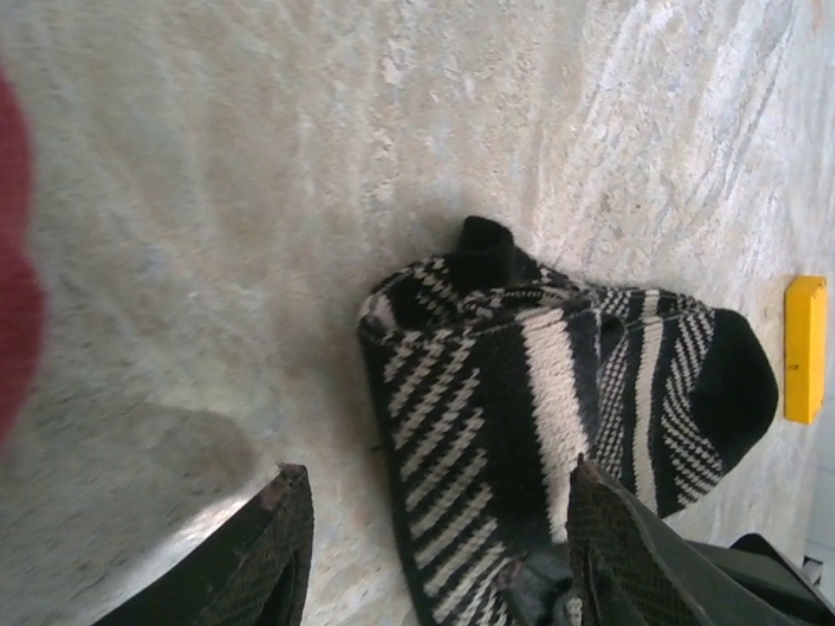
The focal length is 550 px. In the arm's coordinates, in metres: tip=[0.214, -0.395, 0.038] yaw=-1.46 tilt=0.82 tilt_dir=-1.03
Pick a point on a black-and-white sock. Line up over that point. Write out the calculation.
Black-and-white sock: pixel (547, 387)
Spot straight below the gripper: (341, 443)
Offset right in the picture ≈ 0.025 m
Offset up in the picture ≈ 0.015 m
Picture right, in the arm's axes = (cos(yaw), sin(yaw)) = (cos(-1.46), sin(-1.46)) = (0.111, -0.994)
Picture up, in the arm's axes = (-sin(yaw), cos(yaw)) = (0.994, 0.111)
Move = offset right * picture right + offset up * picture up = 0.025 * (0.111, -0.994) + 0.015 * (0.994, 0.111) = (0.018, -0.023) m
New position = tip + move = (0.214, -0.395) + (0.018, -0.023) = (0.232, -0.418) m
Length of the move = sqrt(0.018^2 + (-0.023)^2) = 0.029 m
Lined up to begin with (within 0.02 m)? 0.029 >= 0.02, so no
